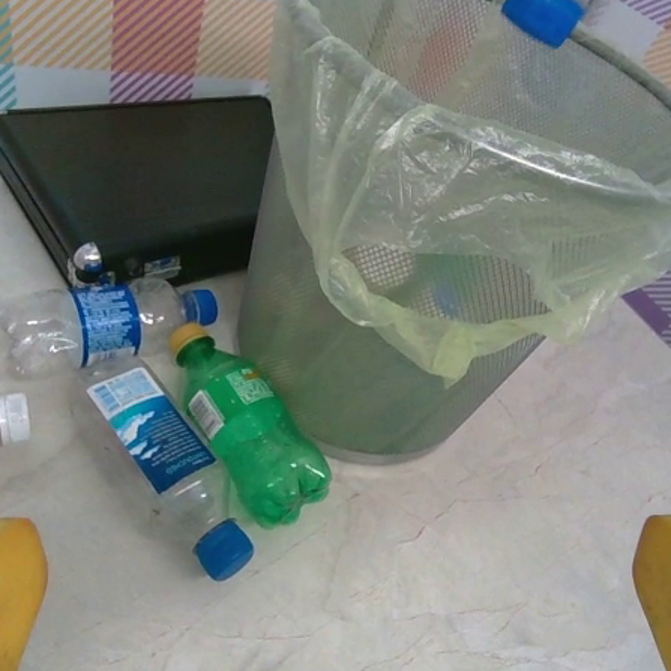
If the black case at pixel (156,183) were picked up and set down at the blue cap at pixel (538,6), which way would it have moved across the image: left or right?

Right

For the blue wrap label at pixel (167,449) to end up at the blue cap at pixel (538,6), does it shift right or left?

Right

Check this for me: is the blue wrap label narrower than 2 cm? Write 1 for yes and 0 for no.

0

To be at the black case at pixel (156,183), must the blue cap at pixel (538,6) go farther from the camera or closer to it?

Farther

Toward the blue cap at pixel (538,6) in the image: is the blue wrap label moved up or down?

Up

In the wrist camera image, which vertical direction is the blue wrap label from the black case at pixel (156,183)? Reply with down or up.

Down

